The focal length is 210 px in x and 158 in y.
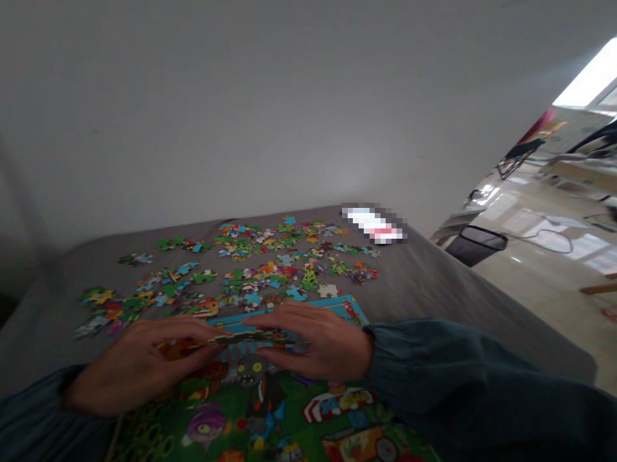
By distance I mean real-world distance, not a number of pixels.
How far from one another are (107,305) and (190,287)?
11.0cm

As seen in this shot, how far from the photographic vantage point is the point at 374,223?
0.518m

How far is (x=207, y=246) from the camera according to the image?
38.7cm

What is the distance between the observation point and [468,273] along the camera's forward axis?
0.393 m

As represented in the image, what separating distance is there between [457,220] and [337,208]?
3.759 feet

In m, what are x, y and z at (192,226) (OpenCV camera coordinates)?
(-0.256, -0.012, 0.443)

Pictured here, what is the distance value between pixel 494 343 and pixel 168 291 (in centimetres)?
43.8

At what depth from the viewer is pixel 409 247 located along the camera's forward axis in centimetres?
44.2

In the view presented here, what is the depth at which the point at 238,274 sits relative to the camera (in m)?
0.344

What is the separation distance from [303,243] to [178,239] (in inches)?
9.84

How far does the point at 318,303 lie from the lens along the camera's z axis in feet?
1.032

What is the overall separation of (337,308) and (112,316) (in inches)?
12.30

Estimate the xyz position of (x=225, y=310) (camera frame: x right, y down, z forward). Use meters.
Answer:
(-0.120, 0.153, 0.291)

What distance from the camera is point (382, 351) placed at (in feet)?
0.637

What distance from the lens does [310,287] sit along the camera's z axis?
337 mm

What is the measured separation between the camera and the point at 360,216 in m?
0.530

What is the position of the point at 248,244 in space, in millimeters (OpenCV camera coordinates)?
(-122, 37, 408)

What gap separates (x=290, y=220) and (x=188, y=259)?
23.8 centimetres
